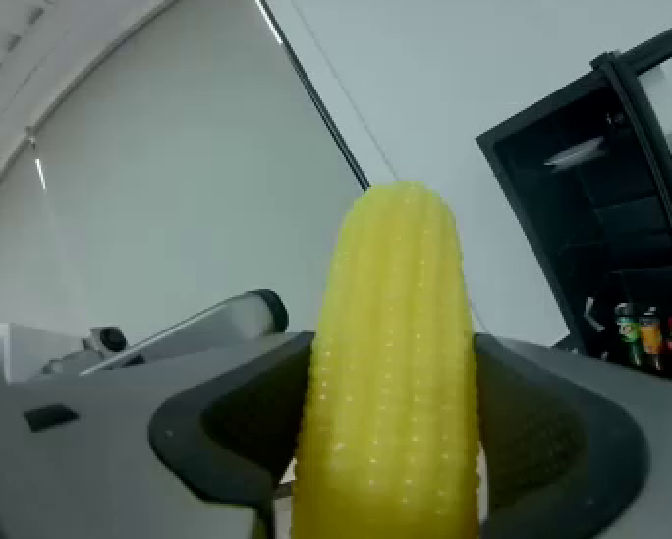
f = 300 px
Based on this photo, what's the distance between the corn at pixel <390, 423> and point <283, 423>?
about 1.2 inches
